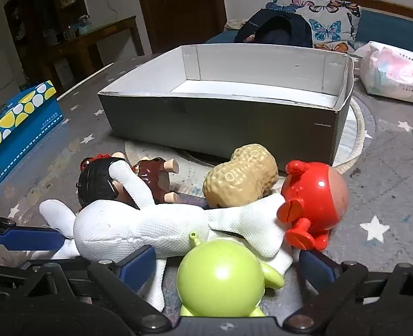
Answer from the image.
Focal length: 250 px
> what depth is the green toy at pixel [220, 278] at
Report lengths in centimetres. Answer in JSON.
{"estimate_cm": 10.8}
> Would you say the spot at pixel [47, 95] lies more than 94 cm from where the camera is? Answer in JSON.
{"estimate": false}
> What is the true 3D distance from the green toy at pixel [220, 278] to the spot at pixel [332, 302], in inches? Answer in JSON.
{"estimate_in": 2.3}
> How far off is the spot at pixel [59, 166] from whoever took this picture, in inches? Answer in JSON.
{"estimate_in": 12.0}
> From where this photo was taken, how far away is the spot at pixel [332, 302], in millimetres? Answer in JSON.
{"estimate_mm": 59}
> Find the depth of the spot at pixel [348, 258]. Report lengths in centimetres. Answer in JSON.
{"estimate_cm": 13.9}
